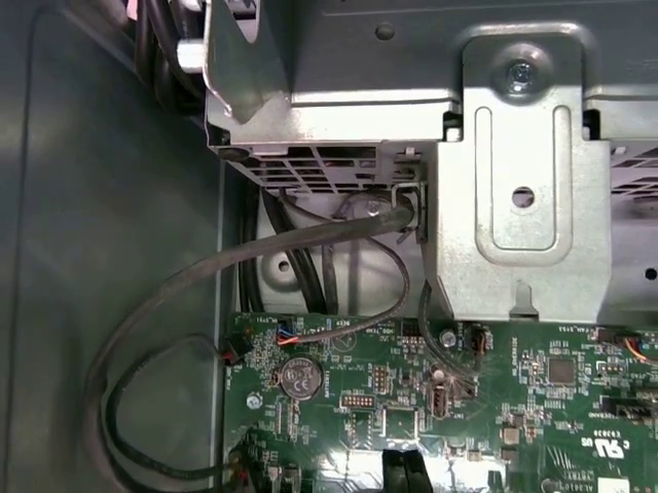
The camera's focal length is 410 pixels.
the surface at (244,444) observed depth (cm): 19.9
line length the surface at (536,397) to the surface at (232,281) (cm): 15.9
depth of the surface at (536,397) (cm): 19.5
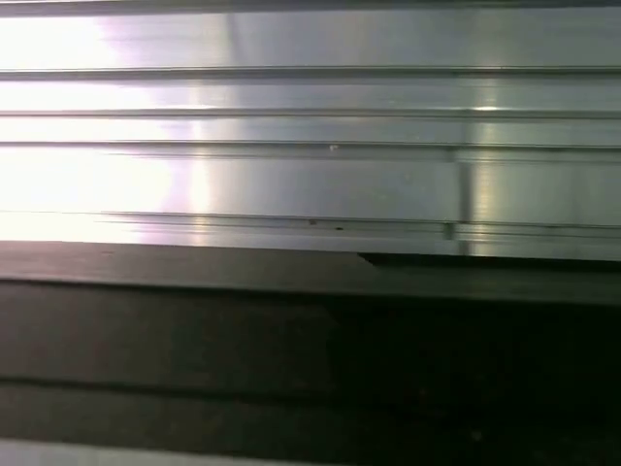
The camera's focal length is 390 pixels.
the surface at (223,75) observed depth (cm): 19.0
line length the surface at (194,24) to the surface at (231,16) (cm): 1.9
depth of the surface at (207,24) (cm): 18.6
